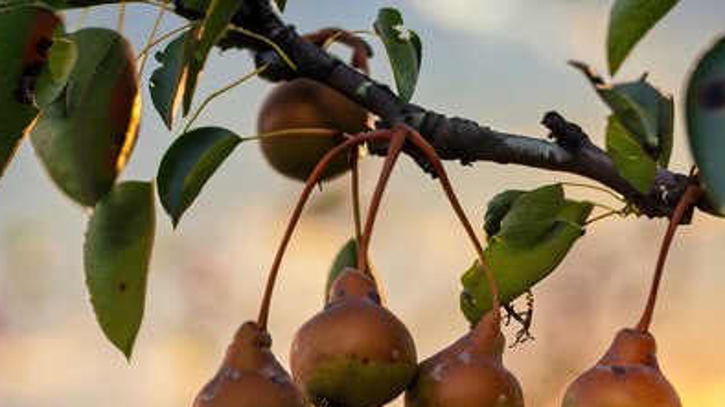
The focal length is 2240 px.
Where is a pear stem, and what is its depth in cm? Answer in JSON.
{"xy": [300, 209], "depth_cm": 65.9}
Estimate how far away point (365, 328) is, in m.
0.646
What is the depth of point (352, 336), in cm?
64.5
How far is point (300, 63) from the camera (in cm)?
68.4
